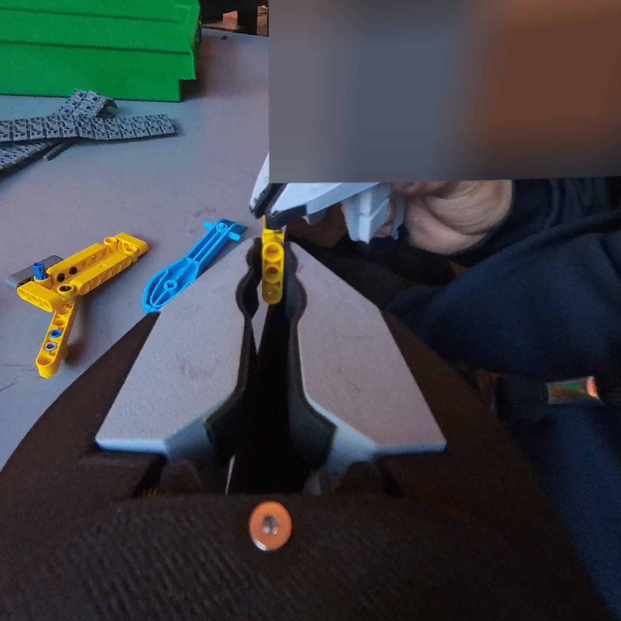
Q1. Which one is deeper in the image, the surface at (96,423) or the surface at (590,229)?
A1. surface at (590,229)

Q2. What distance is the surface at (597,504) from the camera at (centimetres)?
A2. 13.4

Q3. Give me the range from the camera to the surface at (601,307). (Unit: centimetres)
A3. 17.5

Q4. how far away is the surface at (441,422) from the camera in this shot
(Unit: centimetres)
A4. 7.3

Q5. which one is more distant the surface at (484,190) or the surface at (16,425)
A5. surface at (484,190)

